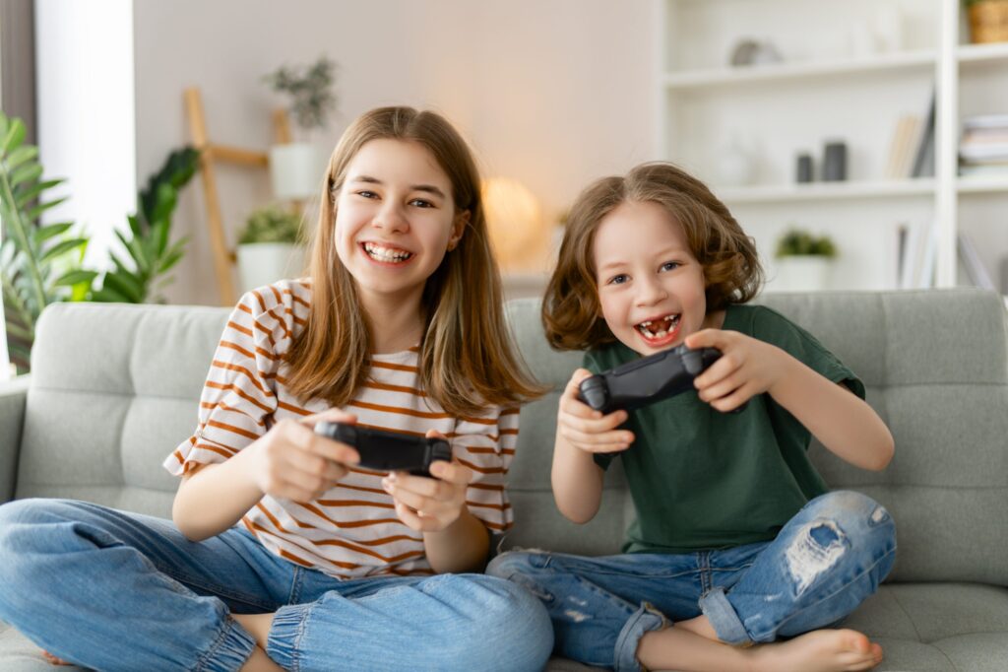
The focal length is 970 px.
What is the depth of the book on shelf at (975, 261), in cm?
333.0
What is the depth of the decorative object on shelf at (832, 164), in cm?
352.7
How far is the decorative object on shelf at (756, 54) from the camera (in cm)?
365.6
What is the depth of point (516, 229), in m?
3.98
